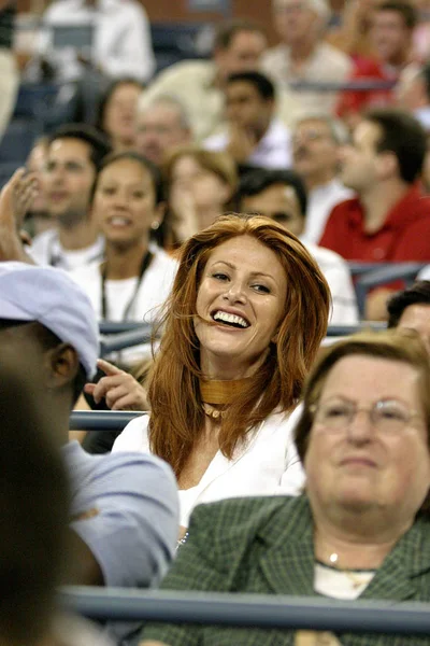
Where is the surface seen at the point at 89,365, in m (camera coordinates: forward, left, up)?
(5.48, 0.24, -0.08)

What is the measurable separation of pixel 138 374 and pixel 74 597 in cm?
374

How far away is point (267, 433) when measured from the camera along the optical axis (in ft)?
20.6

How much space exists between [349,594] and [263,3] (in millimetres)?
22814

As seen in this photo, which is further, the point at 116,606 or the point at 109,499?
the point at 109,499

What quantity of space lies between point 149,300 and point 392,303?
2.81m

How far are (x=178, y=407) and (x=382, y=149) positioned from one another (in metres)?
6.36

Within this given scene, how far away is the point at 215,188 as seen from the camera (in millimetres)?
12023

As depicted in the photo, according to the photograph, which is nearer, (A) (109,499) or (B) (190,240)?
(A) (109,499)

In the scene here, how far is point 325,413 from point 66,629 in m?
1.65

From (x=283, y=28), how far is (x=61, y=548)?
15568 mm

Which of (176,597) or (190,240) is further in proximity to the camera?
(190,240)

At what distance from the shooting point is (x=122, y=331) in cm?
896

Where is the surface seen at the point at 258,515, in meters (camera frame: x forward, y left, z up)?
(4.96, -0.07, -0.33)

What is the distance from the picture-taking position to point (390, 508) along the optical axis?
15.5 ft

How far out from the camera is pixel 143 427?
6441mm

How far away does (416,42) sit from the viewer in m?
20.5

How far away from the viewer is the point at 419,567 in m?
4.69

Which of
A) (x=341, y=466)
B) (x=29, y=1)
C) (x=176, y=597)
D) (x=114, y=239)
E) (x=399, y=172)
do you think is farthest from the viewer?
(x=29, y=1)

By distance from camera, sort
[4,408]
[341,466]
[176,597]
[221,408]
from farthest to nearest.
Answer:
[221,408] → [341,466] → [176,597] → [4,408]

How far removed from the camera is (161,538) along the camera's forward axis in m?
4.80

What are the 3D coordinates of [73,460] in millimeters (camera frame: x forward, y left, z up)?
(5027, 246, -238)

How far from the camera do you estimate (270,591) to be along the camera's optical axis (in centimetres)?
477
